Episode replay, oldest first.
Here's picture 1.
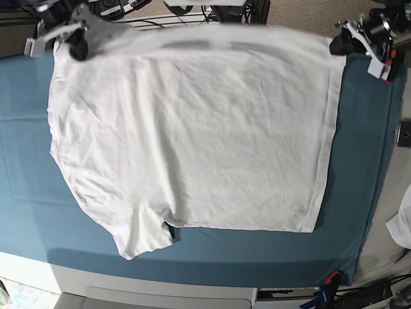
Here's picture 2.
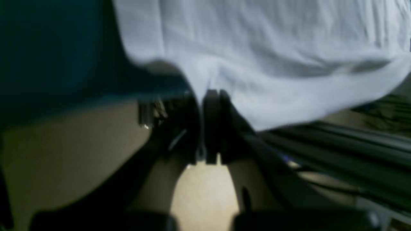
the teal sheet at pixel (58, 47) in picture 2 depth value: 110 millimetres
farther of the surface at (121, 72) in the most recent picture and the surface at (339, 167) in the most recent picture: The surface at (339, 167) in the most recent picture
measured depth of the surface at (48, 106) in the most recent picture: 114 millimetres
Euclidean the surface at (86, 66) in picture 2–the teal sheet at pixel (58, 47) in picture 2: 18 millimetres
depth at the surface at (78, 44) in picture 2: 114 millimetres
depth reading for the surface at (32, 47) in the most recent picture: 104 millimetres
